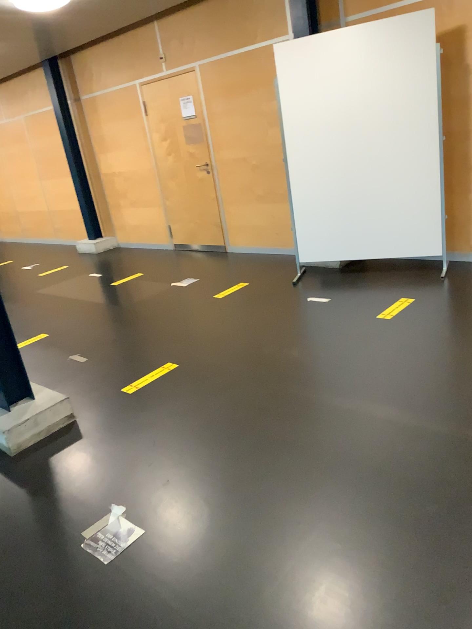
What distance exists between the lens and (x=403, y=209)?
4242 millimetres

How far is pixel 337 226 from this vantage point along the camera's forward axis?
452 centimetres

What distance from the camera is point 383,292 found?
409cm

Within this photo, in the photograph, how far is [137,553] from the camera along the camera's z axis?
1.89 metres

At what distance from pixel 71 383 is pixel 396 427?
2072mm

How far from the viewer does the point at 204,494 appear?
215cm

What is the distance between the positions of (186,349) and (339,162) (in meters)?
2.02

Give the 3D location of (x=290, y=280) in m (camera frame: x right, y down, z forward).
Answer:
(0.51, -0.25, 4.80)

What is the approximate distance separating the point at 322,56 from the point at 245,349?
236 cm

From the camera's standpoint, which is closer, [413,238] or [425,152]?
[425,152]

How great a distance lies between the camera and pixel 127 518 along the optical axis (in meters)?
2.08

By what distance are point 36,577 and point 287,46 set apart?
392cm

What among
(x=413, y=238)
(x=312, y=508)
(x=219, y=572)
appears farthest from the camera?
(x=413, y=238)

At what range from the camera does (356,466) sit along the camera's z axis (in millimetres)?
2143

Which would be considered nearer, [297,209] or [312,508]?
[312,508]

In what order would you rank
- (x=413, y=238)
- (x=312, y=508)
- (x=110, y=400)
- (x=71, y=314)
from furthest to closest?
1. (x=71, y=314)
2. (x=413, y=238)
3. (x=110, y=400)
4. (x=312, y=508)

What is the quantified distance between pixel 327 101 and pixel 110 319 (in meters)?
2.54

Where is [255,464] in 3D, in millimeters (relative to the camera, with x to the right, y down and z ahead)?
(91, 685, 2277)

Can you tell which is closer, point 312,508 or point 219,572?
point 219,572

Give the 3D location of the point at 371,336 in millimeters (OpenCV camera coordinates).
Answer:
(871, 185, 3334)

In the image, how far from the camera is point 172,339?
152 inches

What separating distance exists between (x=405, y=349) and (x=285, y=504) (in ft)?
4.76

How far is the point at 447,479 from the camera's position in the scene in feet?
6.50
